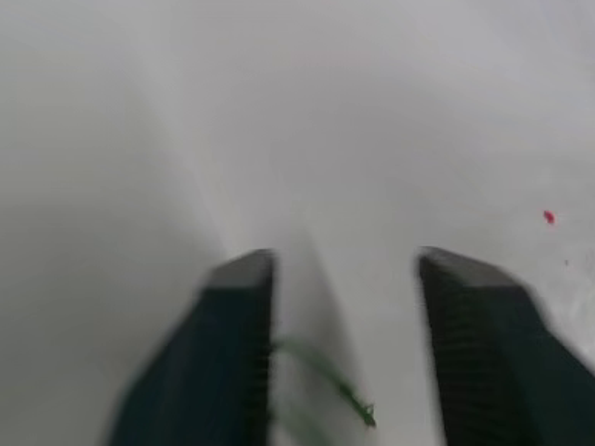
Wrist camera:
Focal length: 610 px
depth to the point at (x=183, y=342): 0.08m
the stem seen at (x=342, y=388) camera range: 0.12m
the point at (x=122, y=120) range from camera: 0.12m
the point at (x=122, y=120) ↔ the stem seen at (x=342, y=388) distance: 0.07m
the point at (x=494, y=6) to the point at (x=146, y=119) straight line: 0.21m
